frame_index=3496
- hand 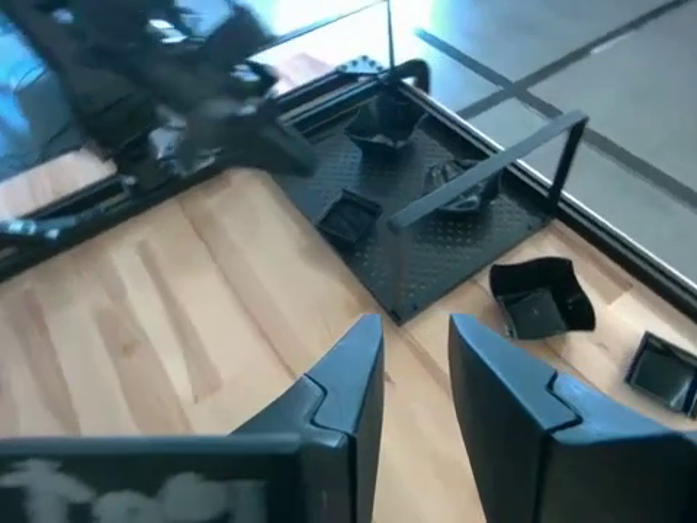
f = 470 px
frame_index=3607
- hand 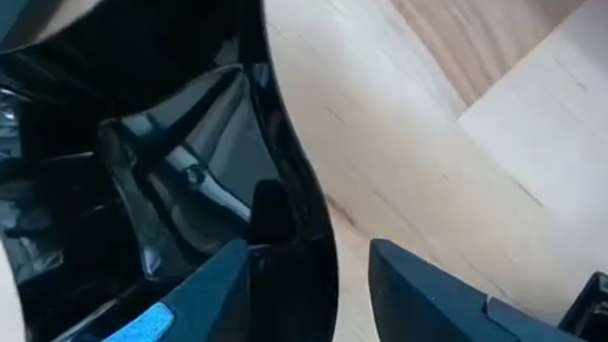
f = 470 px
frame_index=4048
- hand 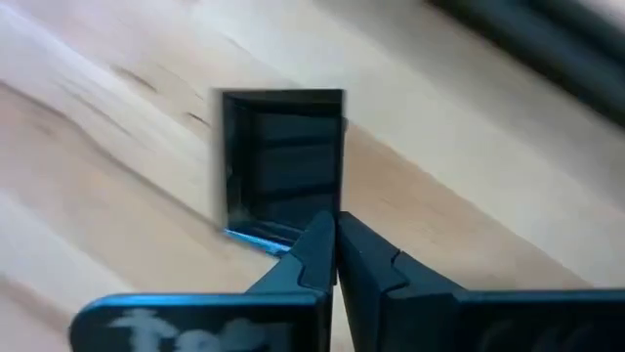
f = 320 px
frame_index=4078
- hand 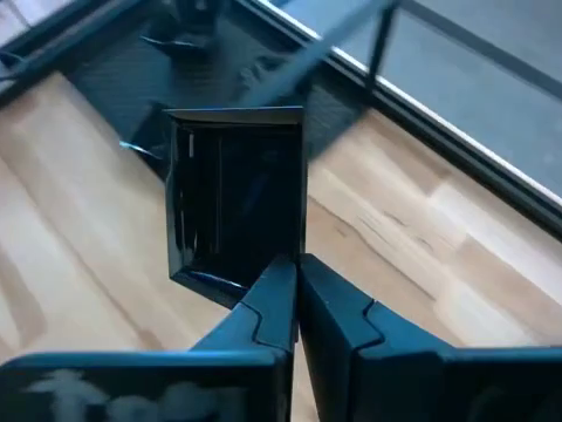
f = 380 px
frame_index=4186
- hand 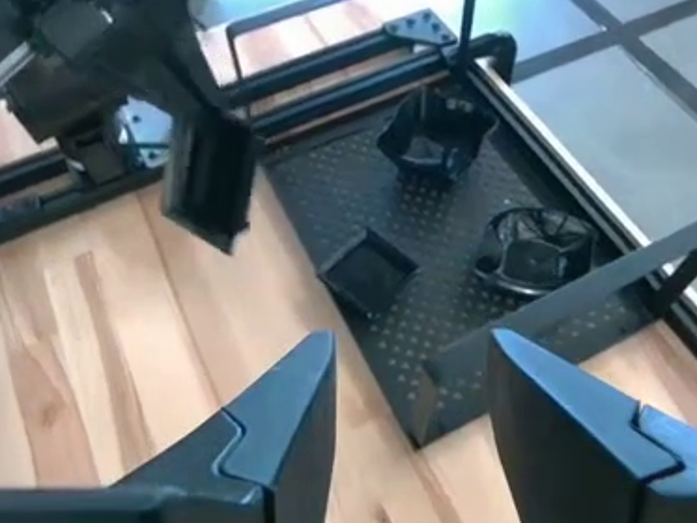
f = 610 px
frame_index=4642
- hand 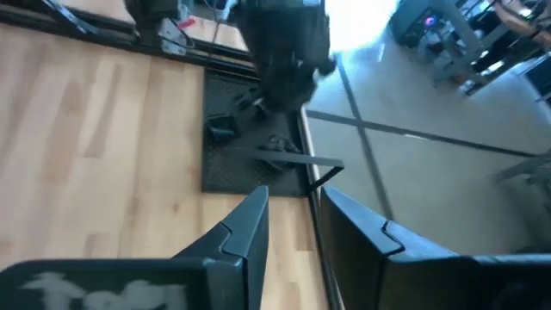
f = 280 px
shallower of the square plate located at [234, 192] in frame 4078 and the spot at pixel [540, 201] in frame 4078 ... The square plate located at [234, 192] in frame 4078
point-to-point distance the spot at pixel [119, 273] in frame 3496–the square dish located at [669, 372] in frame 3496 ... 590 millimetres
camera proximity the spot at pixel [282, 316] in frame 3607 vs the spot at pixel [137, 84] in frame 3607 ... The spot at pixel [282, 316] in frame 3607
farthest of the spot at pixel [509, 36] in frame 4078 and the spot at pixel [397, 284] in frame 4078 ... The spot at pixel [509, 36] in frame 4078
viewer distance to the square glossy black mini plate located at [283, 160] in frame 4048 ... 138 millimetres
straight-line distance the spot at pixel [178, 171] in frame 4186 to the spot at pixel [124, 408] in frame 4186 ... 245 millimetres
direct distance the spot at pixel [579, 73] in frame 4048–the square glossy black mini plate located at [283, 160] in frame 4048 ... 112 millimetres
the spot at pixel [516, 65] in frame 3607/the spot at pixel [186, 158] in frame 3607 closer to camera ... The spot at pixel [516, 65] in frame 3607
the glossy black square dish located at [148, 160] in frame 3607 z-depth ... 144 millimetres
